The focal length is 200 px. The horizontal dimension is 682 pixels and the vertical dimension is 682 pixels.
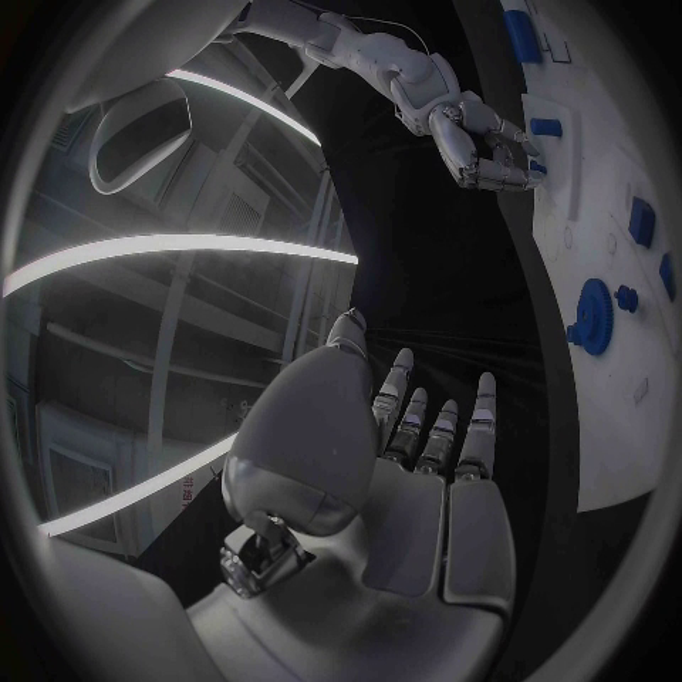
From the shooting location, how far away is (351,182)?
1.403 metres

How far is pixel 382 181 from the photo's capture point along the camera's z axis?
48.03 inches

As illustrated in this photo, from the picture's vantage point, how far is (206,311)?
1.616m

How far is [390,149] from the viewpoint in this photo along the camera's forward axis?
42.06 inches

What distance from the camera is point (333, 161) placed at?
1.379 m

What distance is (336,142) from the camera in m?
1.264

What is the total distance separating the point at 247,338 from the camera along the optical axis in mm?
1988

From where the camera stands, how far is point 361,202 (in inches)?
56.87
